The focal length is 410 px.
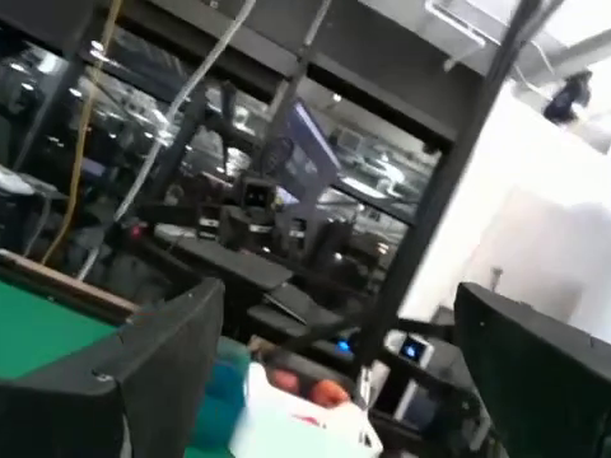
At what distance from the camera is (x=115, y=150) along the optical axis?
10.391ft

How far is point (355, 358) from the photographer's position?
803 mm

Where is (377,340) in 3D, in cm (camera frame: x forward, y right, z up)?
(79.9, 13.9, -21.6)

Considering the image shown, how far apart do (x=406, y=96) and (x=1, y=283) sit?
3.483m

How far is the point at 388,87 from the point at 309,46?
0.756 metres

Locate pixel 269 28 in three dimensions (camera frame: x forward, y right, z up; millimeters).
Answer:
(3346, -296, 1629)

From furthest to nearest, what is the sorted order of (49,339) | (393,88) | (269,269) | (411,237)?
(393,88) > (269,269) > (411,237) > (49,339)

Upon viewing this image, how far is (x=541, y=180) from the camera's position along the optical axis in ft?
11.653

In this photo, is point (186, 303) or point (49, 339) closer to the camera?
point (186, 303)

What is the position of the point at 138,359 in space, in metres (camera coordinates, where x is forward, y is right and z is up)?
(0.066, -0.027, -0.021)

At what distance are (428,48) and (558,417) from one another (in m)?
4.049

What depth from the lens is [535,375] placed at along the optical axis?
75 mm

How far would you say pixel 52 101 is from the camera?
2.982 meters

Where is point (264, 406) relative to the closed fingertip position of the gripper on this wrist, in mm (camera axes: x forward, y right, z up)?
(397, -60, -200)

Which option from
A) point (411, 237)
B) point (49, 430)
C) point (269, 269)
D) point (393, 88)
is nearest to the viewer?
point (49, 430)

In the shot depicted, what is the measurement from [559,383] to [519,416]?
1.5cm

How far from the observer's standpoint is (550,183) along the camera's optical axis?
3.529 m

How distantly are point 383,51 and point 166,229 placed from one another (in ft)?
10.121

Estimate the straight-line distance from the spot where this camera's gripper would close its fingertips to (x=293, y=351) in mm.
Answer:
692

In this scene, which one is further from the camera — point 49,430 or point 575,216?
point 575,216

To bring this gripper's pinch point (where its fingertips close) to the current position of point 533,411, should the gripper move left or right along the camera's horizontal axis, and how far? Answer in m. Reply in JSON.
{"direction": "right", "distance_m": 0.034}

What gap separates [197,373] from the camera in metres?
0.092

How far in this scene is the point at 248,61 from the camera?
3377 mm

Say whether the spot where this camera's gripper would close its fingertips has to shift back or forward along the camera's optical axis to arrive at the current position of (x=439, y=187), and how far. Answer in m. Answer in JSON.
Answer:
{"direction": "forward", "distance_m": 0.741}

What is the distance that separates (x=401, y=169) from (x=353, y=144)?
1.569 ft

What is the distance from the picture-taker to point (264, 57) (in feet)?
11.025
